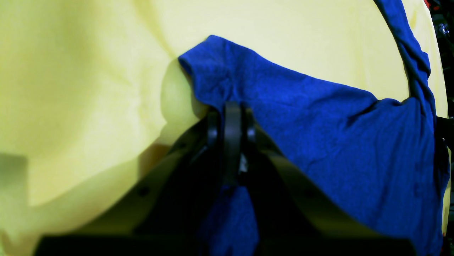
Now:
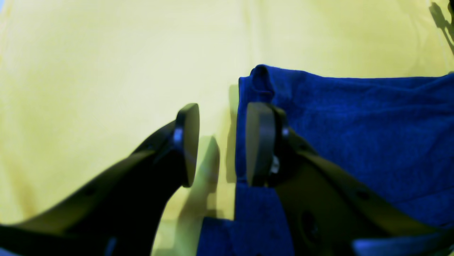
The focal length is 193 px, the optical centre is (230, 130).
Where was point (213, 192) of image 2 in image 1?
out of view
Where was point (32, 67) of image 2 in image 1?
out of view
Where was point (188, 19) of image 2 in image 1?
out of view
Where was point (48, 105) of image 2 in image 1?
out of view
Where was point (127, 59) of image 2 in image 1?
out of view
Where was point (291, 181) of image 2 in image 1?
on the gripper
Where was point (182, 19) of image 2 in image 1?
out of view
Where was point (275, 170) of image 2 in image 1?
on the gripper
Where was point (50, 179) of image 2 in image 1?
out of view
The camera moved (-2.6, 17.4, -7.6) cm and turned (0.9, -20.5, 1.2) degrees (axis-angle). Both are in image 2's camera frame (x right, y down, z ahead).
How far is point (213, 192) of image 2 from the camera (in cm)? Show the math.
Match in image 1: out of view, so can't triangulate
Estimated depth ≈ 16.1 cm
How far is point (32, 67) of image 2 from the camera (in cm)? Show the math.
Match in image 1: out of view, so can't triangulate
Estimated depth ≈ 14.5 cm
